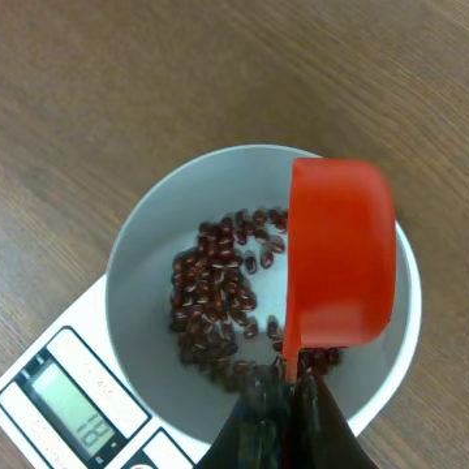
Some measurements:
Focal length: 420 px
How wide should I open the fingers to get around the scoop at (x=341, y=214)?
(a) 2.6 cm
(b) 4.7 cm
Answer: a
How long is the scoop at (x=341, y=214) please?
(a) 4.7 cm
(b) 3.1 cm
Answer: a
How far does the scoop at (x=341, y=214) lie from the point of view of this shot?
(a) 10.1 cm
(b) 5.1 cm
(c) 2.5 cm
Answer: a
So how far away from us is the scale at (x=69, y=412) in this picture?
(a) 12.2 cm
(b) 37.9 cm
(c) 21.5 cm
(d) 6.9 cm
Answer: c
